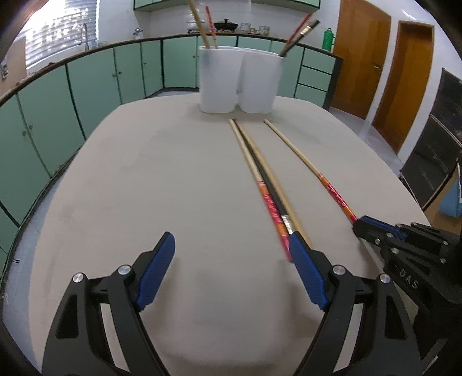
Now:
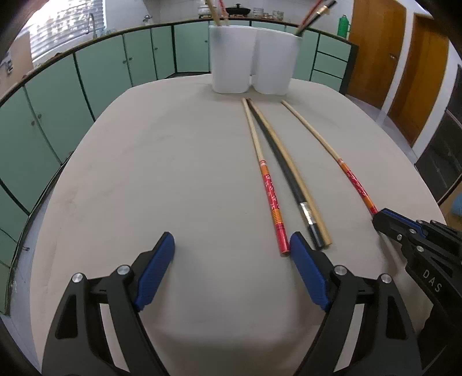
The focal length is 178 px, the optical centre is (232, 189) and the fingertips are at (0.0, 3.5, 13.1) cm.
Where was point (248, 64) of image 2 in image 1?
[234, 83]
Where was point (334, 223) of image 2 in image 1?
[315, 231]
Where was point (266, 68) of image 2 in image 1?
[252, 87]
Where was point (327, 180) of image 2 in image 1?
[307, 194]
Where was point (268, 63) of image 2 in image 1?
[253, 82]
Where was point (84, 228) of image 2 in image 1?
[85, 241]
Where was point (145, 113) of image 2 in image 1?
[139, 132]
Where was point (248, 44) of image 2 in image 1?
[235, 65]
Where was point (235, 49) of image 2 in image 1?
[223, 70]
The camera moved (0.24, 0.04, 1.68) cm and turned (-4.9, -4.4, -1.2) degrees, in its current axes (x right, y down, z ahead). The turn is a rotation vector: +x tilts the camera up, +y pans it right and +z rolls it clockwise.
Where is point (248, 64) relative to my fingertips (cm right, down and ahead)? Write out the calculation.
In image 1: (234, 83)
Lens distortion: too large to triangulate
Depth by eye ≈ 23.0 cm
Right of the camera ≈ 2.5 cm
Down from the camera ≈ -19.9 cm
From the fingertips = (right, down, depth) - fingertips = (2.5, -19.9, 23.0) - (0.0, 3.5, 13.1) = (2.5, -23.4, 9.9) cm
Between the fingers? no
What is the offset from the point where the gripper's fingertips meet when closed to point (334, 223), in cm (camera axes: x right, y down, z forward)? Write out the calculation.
In image 1: (315, 231)
Lens distortion: too large to triangulate
Depth by eye ≈ 12.6 cm
Right of the camera ≈ 8.4 cm
Down from the camera ≈ 2.7 cm
From the fingertips = (right, down, depth) - fingertips = (8.4, 2.7, 12.6) - (0.0, 3.5, 13.1) = (8.4, -0.8, -0.5) cm
Between the fingers? no
